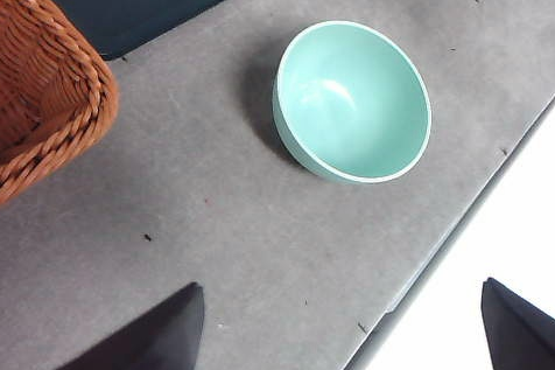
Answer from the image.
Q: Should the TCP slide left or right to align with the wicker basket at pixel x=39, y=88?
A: left
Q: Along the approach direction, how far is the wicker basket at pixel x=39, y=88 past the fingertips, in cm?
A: 19.5
